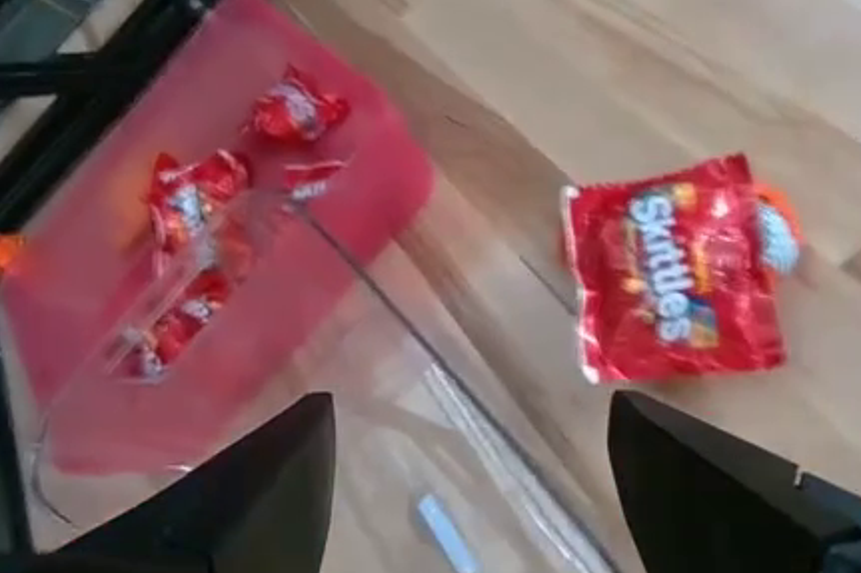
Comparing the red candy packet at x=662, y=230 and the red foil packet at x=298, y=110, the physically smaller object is the red foil packet.
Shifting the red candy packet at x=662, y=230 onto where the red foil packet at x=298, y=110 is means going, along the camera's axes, 16.9 centimetres left, 9.2 centimetres up and 15.1 centimetres forward.
